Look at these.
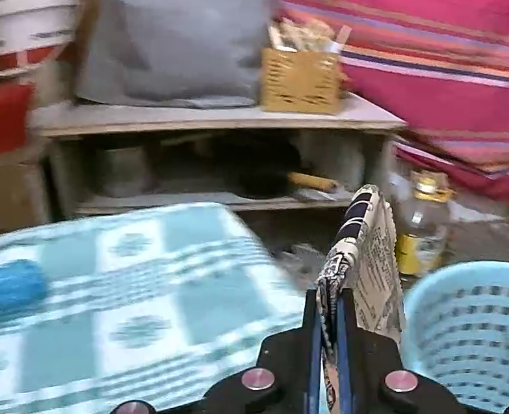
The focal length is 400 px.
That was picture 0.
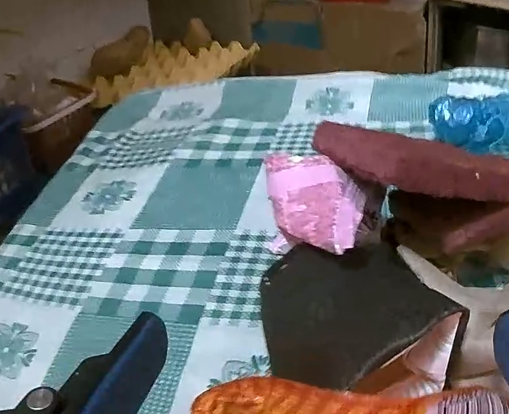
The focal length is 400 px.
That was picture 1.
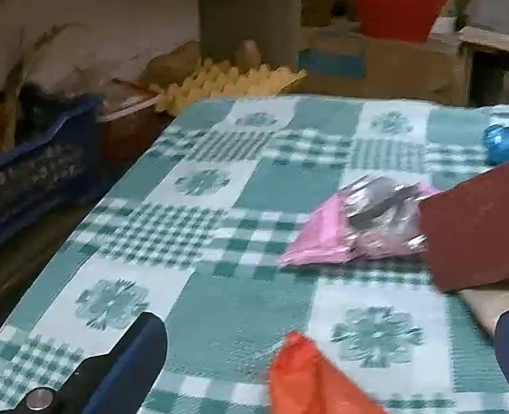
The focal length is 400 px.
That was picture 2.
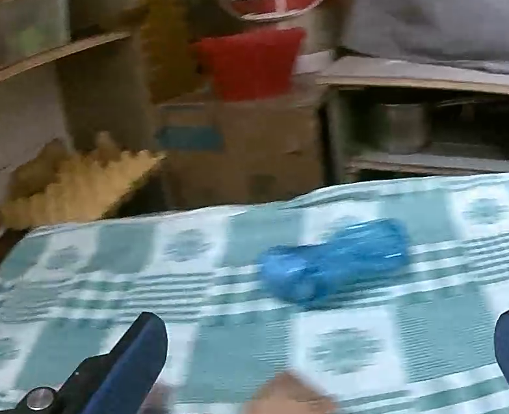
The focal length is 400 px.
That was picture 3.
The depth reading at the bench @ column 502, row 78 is 64.4 cm.
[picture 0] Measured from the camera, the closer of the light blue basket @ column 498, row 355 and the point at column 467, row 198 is the light blue basket @ column 498, row 355.
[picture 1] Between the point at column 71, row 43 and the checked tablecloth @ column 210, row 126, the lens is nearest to the checked tablecloth @ column 210, row 126.
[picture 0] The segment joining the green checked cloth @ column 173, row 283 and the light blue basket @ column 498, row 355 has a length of 38.2 cm.
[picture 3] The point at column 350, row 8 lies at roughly 87.6 cm from the camera.
